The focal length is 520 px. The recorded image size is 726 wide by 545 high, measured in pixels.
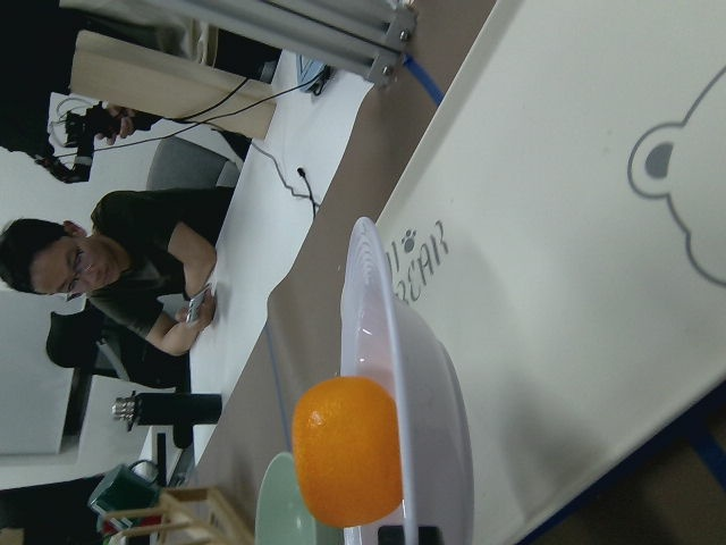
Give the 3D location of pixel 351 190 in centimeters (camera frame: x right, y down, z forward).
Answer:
(-1.3, -8.2, 53.7)

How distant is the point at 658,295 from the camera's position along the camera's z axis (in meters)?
0.245

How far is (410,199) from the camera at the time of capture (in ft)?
1.438

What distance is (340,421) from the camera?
7.96 inches

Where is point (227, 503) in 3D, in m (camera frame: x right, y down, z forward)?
(-0.197, 0.337, 0.757)

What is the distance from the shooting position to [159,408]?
1.147 m

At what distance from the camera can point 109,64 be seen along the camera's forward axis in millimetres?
993

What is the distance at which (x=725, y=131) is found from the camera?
227 millimetres

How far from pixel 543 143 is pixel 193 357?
1.429 metres

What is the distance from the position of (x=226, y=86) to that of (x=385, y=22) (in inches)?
28.53

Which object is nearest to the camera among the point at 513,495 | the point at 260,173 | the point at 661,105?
the point at 661,105

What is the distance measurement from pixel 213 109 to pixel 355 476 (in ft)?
3.438

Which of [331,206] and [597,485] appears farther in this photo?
[331,206]

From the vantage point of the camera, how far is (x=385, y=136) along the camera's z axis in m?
0.485

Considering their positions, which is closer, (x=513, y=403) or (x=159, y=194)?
(x=513, y=403)

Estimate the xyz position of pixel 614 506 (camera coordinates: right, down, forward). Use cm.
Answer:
(12.2, 11.5, 25.4)

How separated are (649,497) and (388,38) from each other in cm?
39.0

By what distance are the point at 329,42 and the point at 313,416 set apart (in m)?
0.346

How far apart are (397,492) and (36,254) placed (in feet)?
4.516

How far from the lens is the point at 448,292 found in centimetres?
38.0

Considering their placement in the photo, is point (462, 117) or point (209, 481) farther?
point (209, 481)

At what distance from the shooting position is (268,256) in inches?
42.08

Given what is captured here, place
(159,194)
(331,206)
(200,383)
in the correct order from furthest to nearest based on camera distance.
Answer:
(159,194) > (200,383) > (331,206)
